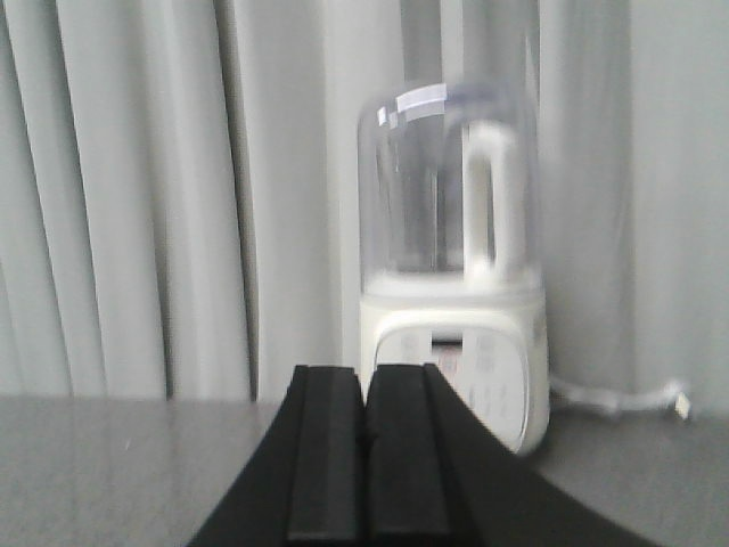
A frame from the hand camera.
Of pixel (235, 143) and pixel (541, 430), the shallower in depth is pixel (541, 430).
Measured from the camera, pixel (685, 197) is 67 cm away.
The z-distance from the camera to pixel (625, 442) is 60 cm.
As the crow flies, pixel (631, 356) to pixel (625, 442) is 13 cm.
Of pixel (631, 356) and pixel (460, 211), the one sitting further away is pixel (631, 356).
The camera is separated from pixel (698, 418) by 65 cm.
